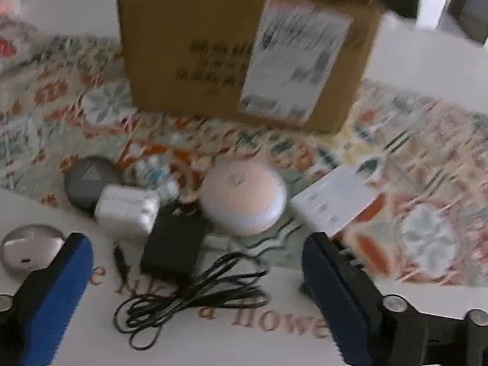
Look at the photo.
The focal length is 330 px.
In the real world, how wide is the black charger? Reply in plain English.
4.1 cm or so.

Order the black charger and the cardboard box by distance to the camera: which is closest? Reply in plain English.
The black charger, I think.

